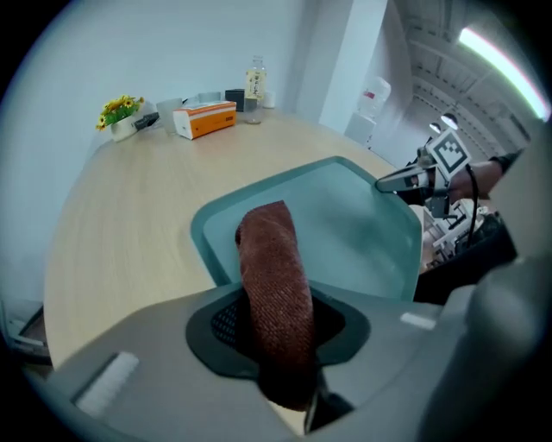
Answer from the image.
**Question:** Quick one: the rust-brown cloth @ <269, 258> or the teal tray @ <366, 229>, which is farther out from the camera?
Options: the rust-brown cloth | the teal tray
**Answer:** the teal tray

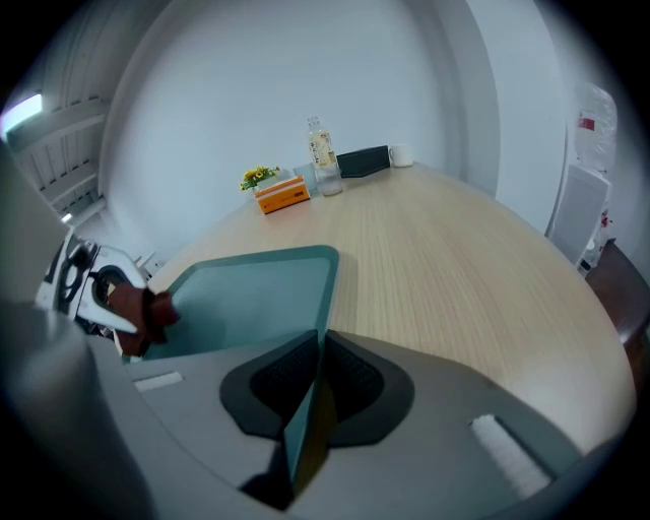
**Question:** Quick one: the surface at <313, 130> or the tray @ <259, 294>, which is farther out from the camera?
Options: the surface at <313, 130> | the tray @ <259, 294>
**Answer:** the surface at <313, 130>

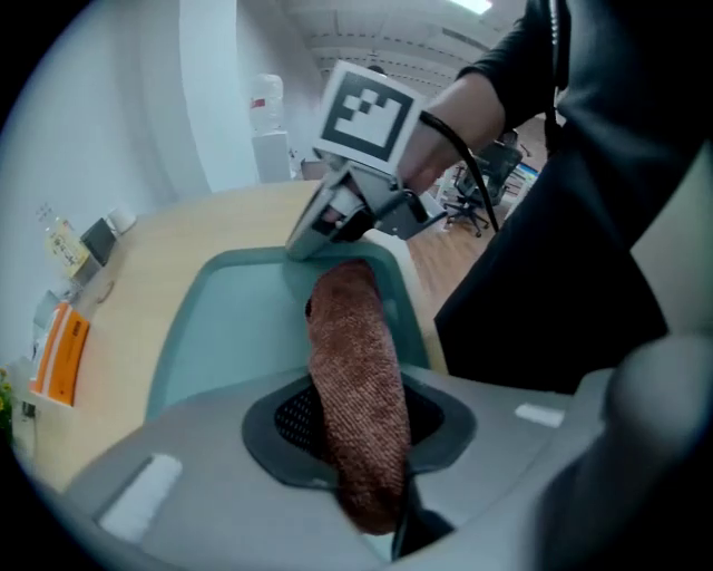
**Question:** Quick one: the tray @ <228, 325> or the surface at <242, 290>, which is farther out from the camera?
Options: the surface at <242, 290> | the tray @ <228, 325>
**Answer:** the surface at <242, 290>

